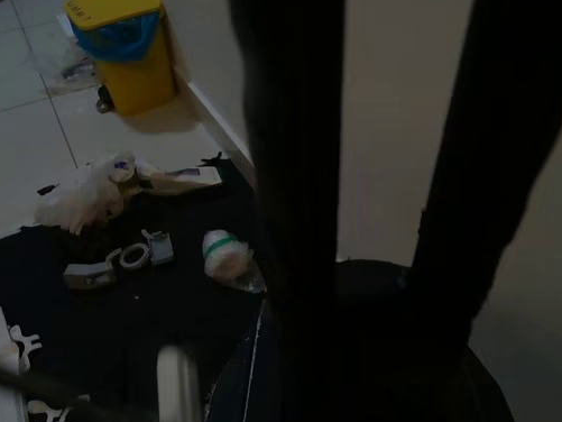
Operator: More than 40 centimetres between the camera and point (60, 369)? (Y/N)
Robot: Y.
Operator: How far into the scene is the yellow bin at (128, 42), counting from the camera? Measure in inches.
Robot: I'd say 42.3 inches.
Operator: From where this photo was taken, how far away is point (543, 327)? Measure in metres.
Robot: About 0.411 metres from the camera.
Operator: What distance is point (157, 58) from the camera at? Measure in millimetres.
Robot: It's 1152 millimetres away.
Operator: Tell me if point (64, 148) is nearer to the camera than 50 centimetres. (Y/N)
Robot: N.
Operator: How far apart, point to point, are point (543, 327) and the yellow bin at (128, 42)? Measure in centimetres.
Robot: Straight line: 101.5 centimetres.
